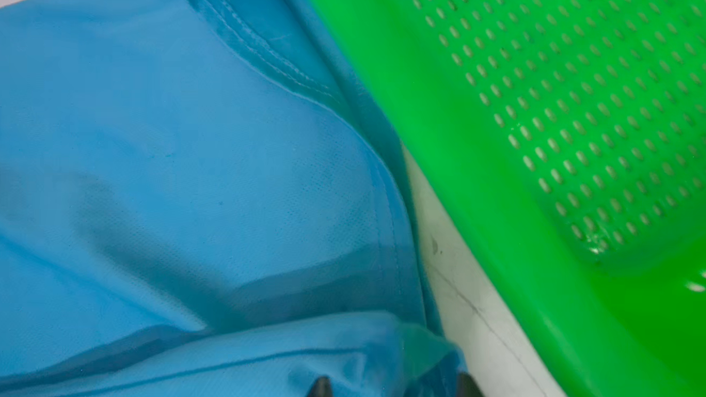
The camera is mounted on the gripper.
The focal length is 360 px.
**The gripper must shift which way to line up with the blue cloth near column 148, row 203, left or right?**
Confirmed: left.

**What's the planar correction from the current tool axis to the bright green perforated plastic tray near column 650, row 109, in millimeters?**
To center the bright green perforated plastic tray near column 650, row 109 on the tool axis, the gripper moves 115 millimeters right and 44 millimeters up.

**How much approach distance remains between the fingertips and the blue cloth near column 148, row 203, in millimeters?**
Approx. 94 millimeters.

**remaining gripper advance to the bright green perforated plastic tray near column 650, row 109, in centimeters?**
Around 9.8 centimeters to go.

